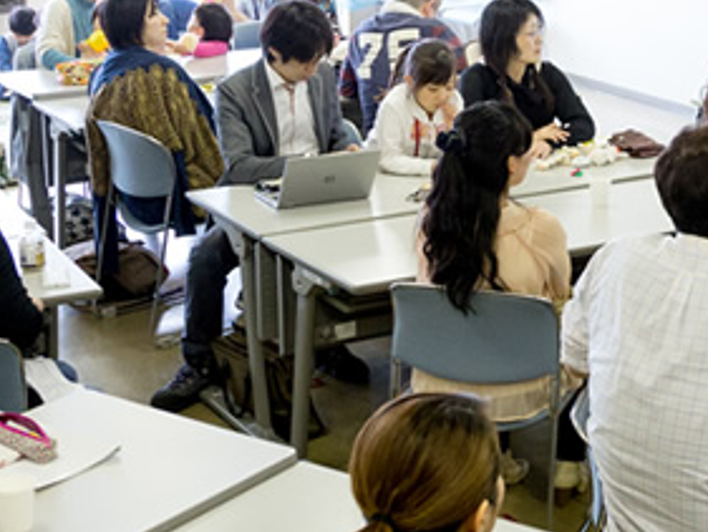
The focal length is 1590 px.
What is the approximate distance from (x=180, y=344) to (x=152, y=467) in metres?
2.87

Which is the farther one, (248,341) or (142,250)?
(142,250)

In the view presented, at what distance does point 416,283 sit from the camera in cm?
400

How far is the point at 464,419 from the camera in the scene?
1.91 meters

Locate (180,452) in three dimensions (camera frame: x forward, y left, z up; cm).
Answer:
(305, 32, -35)

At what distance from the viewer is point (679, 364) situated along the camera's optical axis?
2.77 meters

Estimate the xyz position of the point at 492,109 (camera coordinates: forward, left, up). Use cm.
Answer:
(395, -34, 39)

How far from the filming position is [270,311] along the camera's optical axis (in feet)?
15.8

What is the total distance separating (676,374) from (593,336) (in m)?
0.28

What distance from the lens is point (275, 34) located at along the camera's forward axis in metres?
5.36

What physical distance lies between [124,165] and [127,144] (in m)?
0.11

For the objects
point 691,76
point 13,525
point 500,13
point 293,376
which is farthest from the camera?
point 691,76

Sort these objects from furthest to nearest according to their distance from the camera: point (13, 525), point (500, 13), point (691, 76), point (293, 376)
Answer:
1. point (691, 76)
2. point (500, 13)
3. point (293, 376)
4. point (13, 525)

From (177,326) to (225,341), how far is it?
95 centimetres

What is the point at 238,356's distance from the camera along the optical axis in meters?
5.07

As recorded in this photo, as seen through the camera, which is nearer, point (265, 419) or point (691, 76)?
point (265, 419)

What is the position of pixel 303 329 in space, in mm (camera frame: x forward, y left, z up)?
(4516, 133, -176)

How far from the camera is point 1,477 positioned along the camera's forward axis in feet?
9.55

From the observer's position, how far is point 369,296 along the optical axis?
469cm

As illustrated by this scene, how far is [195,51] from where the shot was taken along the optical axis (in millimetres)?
8089

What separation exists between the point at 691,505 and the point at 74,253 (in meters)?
4.33

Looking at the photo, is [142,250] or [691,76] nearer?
[142,250]

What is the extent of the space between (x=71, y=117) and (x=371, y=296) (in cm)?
220
